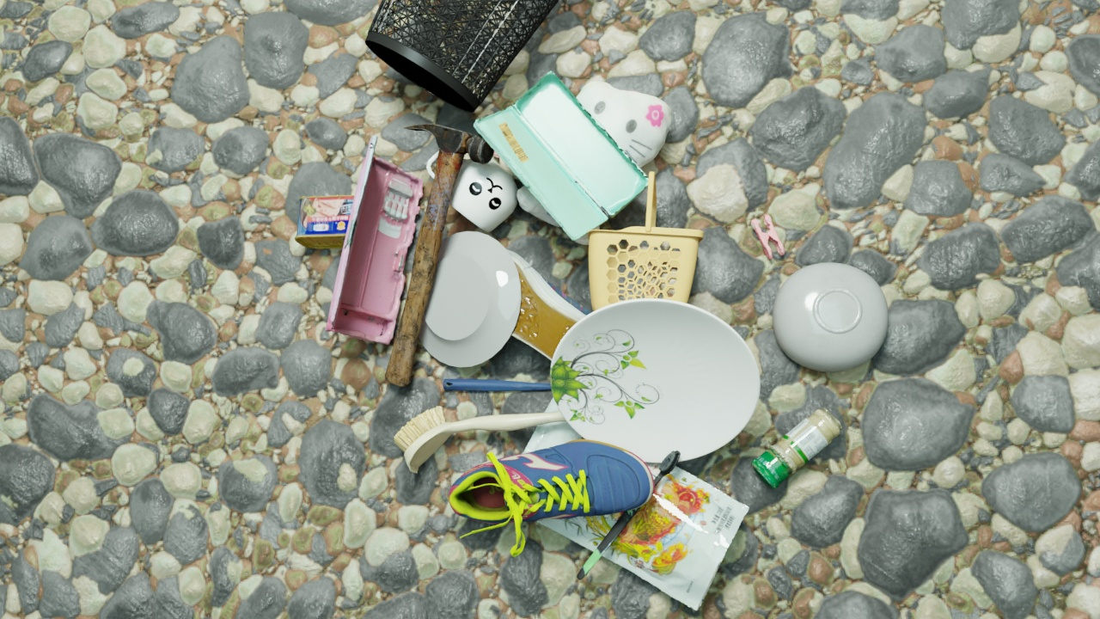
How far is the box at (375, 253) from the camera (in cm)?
98.6
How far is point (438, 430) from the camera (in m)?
0.936
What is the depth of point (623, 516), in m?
0.900
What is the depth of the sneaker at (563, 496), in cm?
90.0
